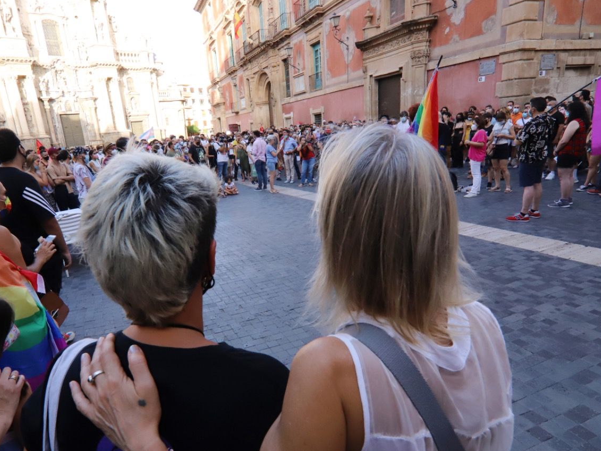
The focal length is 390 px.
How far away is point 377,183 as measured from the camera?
0.90 metres

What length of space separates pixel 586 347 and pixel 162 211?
3.73 meters

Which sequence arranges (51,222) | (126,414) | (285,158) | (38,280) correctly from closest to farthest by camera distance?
(126,414)
(38,280)
(51,222)
(285,158)

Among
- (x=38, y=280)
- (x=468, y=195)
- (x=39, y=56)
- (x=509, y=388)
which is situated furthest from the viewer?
(x=39, y=56)

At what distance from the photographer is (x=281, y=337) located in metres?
3.66

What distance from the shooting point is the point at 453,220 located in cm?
99

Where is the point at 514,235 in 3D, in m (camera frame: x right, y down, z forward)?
(3.25, 0.17, 6.34)

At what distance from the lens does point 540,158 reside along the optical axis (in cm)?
666

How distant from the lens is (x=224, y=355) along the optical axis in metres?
0.90

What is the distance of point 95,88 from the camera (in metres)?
38.1

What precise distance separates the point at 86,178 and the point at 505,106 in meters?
11.1

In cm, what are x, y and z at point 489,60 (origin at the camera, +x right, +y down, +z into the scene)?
(539, -474, 1218)

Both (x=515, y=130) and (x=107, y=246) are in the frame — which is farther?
(x=515, y=130)

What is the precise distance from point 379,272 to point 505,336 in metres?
3.20

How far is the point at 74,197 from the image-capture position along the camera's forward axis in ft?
25.7

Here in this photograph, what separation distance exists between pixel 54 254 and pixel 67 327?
3.72 ft

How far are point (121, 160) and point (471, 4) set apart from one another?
14.2 m

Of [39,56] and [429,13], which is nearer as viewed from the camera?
[429,13]

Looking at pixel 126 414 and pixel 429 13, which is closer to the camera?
pixel 126 414

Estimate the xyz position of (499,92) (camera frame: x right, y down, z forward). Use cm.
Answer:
(557, -374, 1192)

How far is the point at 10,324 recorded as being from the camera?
1.57m

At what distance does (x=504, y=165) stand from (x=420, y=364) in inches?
378

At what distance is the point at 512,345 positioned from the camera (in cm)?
342
